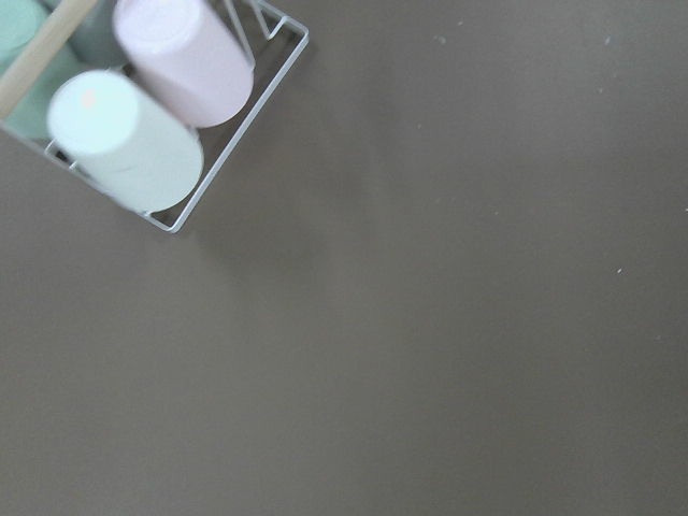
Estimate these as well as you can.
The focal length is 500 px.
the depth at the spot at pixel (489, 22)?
Close to 48.7 centimeters.
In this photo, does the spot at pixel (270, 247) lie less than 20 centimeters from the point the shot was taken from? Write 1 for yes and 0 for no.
0
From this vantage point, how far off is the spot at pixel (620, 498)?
Maybe 43.7 centimeters.
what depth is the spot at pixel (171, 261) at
I'd say 44.4 centimeters.
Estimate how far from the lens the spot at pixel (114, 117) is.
The camera is 29.1 centimeters from the spot at pixel (114, 117).
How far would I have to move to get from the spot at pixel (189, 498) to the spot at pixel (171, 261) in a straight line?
approx 20.2 centimeters
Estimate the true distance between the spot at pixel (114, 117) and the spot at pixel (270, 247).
Somewhere around 18.6 centimeters.
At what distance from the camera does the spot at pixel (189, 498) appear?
Around 42.0 centimeters.
